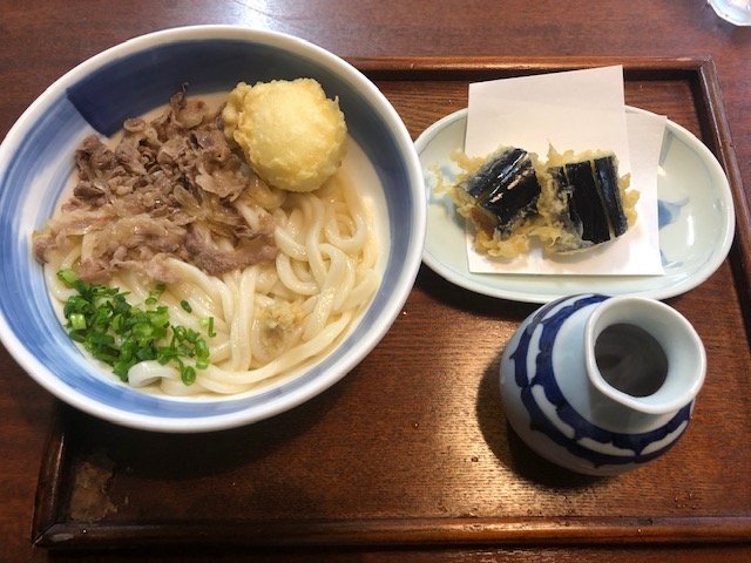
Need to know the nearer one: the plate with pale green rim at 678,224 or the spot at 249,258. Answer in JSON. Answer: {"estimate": "spot at 249,258"}
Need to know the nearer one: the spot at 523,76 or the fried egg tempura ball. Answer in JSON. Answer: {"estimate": "fried egg tempura ball"}
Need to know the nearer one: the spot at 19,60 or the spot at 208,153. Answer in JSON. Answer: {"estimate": "spot at 208,153"}
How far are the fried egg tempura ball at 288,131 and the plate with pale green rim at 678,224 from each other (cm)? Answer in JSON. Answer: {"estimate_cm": 24.7}
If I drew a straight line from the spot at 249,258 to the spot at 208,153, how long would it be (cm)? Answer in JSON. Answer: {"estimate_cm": 5.7}
